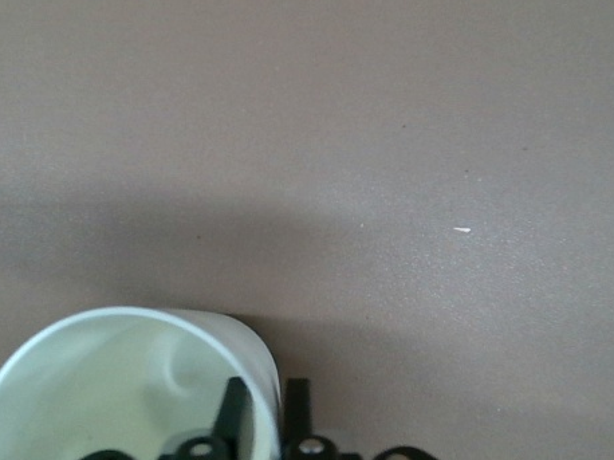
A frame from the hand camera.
Checking: how far is pixel (188, 389) from pixel (401, 268)?
[a] 1.6 inches
[b] 3.8 inches
[c] 2.4 inches
[d] 5.8 inches
Answer: [b] 3.8 inches
How far into the scene is pixel (79, 187), counting from the camera?
[a] 16.2 inches
[b] 5.9 inches
[c] 8.2 inches
[d] 11.6 inches
Answer: [c] 8.2 inches
Quick one: depth of pixel (373, 358)?
[a] 7.9 inches
[b] 3.7 inches
Answer: [a] 7.9 inches
Depth reading at pixel (188, 389)?
[a] 8.0 inches
[b] 15.9 inches
Answer: [a] 8.0 inches
How far is pixel (111, 195) from me, looking through this camera?
[a] 8.2 inches
[b] 4.0 inches
[c] 1.9 inches
Answer: [a] 8.2 inches
